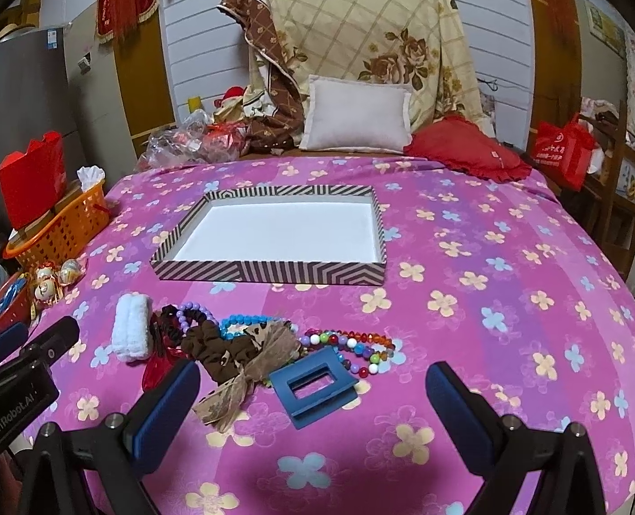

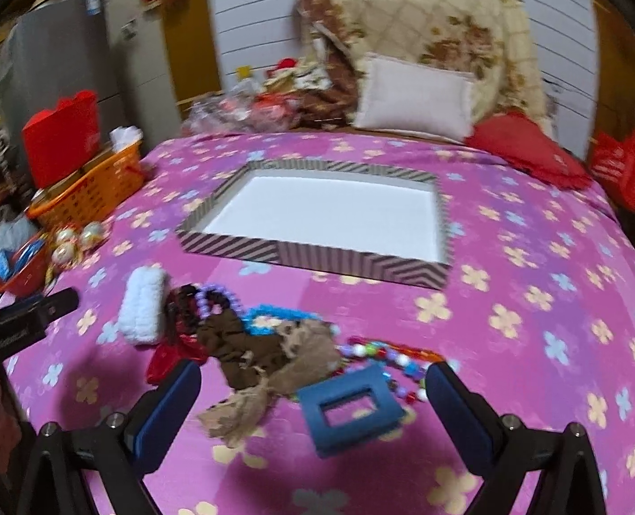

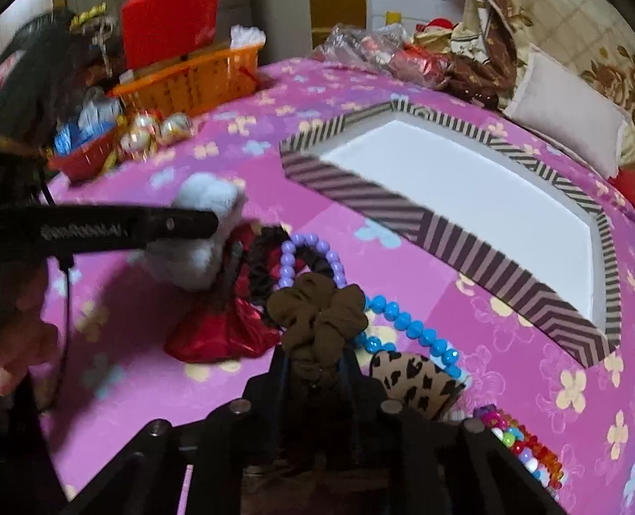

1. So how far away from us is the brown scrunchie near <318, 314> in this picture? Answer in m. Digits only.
0.114
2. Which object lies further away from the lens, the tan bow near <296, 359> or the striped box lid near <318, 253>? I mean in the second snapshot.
striped box lid
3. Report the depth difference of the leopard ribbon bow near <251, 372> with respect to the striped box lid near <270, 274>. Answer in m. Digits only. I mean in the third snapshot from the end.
-0.121
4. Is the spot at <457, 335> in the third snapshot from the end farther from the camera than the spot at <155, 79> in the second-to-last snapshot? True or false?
False
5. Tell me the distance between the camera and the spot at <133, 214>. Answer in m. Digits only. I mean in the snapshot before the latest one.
0.490
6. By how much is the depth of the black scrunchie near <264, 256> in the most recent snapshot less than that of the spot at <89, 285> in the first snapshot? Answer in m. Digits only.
0.200
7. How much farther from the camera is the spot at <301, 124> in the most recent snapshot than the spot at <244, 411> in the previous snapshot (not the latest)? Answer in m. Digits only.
0.187
